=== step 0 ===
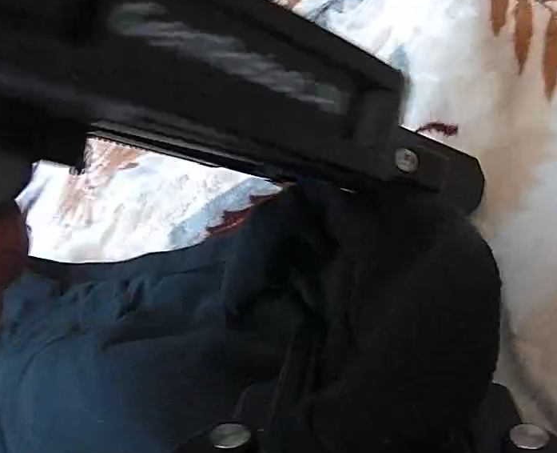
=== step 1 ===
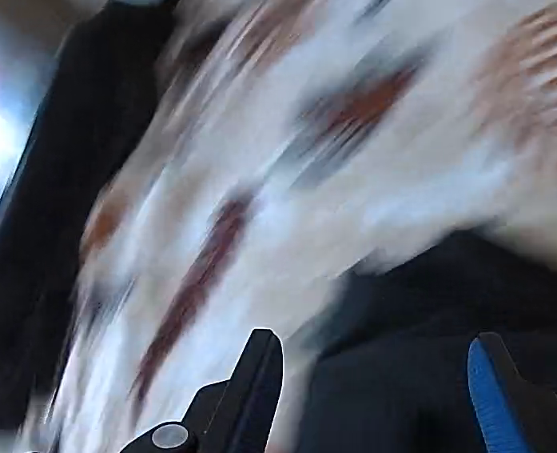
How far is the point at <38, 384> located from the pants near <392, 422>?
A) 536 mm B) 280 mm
A
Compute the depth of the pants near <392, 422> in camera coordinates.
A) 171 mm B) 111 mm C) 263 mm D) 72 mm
A
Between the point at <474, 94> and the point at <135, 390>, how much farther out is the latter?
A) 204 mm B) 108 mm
B
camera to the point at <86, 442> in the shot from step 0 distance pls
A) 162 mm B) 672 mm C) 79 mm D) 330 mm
A
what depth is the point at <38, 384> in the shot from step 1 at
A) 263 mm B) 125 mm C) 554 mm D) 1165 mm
C
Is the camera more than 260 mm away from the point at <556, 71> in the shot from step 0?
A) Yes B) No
B
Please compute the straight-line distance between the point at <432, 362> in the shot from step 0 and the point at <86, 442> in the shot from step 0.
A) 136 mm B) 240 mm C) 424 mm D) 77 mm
A
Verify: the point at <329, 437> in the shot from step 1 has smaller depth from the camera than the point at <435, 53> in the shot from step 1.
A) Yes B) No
A
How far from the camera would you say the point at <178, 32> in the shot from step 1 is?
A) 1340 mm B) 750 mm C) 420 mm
B
